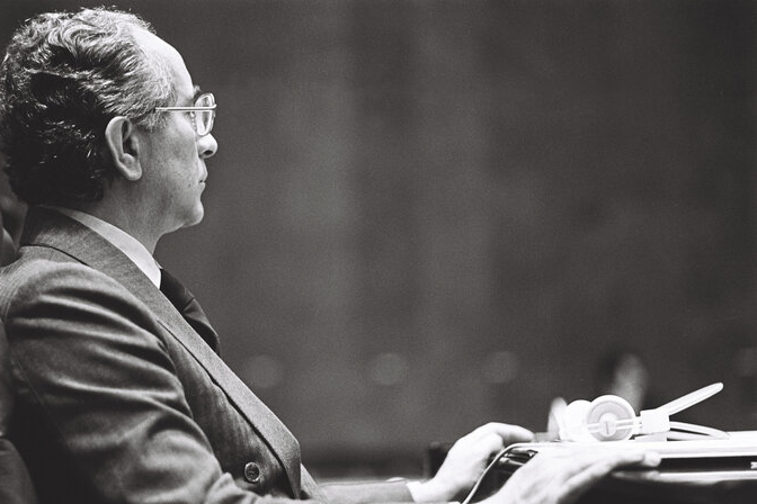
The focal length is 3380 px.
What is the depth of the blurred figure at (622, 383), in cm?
888.0
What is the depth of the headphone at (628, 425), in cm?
317.1
